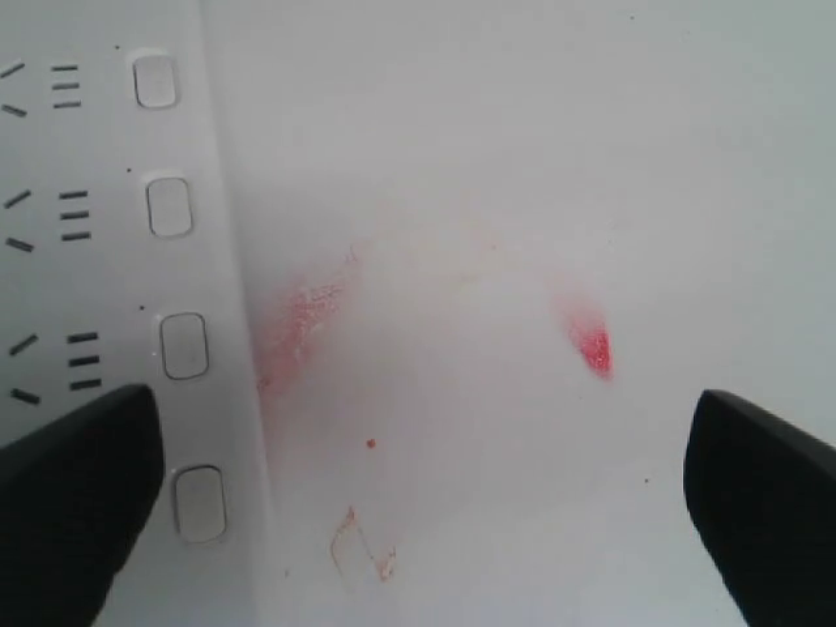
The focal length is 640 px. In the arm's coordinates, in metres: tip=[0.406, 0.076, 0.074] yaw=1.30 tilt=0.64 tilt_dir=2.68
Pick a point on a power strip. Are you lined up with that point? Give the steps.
Power strip: pixel (92, 261)
Where the gripper would land, going straight down: (373, 467)
Error right in the picture ≈ -0.083 m
Error up in the picture ≈ 0.055 m
Picture right, in the arm's axes = (cos(yaw), sin(yaw)) = (cos(1.30), sin(1.30)) = (0.267, 0.964)
Picture up, in the arm's axes = (-sin(yaw), cos(yaw)) = (-0.964, 0.267)
Move = error right × picture right + error up × picture up = -0.083 × (0.267, 0.964) + 0.055 × (-0.964, 0.267) = (-0.075, -0.065) m
New position = tip + move = (0.406, 0.076) + (-0.075, -0.065) = (0.331, 0.011) m
Distance to move = √((-0.075)² + (-0.065)²) = 0.099 m
Lined up (within 0.02 m)? 0.099 ≥ 0.02, so no
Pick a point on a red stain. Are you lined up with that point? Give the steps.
Red stain: pixel (591, 345)
Where the gripper would land, going straight down: (373, 467)
Error right in the picture ≈ 0.076 m
Error up in the picture ≈ 0.043 m
Picture right, in the arm's axes = (cos(yaw), sin(yaw)) = (cos(1.30), sin(1.30)) = (0.267, 0.964)
Picture up, in the arm's axes = (-sin(yaw), cos(yaw)) = (-0.964, 0.267)
Move = error right × picture right + error up × picture up = 0.076 × (0.267, 0.964) + 0.043 × (-0.964, 0.267) = (-0.021, 0.085) m
New position = tip + move = (0.406, 0.076) + (-0.021, 0.085) = (0.385, 0.161) m
Distance to move = √((-0.021)² + 0.085²) = 0.088 m
Lined up (within 0.02 m)? 0.088 ≥ 0.02, so no
